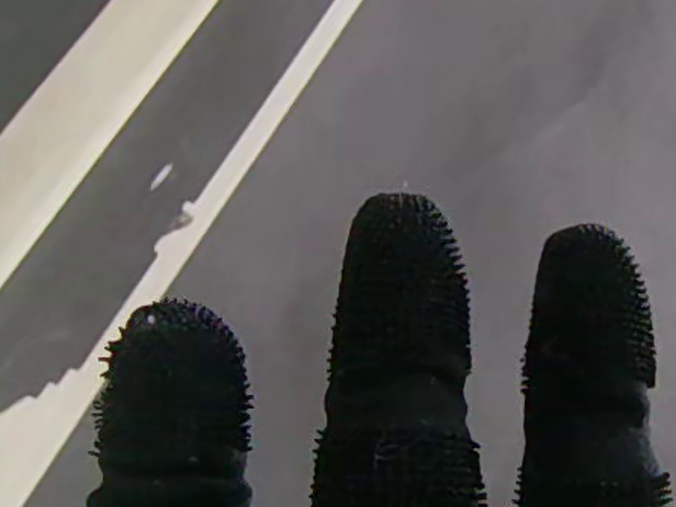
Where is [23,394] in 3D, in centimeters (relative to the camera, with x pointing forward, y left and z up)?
(43.6, 13.8, -6.6)

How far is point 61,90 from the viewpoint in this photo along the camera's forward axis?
1.493 ft

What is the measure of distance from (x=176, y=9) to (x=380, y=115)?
0.385 ft

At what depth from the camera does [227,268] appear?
0.473 metres

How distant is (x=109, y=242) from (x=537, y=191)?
0.794ft

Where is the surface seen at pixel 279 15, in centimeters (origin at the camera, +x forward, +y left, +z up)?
(48.8, 2.8, 13.1)

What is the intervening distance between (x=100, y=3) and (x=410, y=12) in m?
0.164

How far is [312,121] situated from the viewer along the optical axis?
489mm

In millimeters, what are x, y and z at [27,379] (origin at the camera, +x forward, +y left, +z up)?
(438, 137, -59)

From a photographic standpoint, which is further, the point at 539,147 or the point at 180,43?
the point at 539,147

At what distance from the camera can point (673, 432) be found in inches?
20.48

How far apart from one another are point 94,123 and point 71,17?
0.173ft

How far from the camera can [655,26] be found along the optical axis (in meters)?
0.548

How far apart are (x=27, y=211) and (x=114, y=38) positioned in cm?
9.5

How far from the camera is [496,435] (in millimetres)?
491

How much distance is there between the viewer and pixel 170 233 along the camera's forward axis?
465 mm

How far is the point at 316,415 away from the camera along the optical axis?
0.475 meters

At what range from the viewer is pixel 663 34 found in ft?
1.800

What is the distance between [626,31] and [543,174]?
0.405ft

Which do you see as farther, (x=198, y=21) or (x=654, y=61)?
(x=654, y=61)
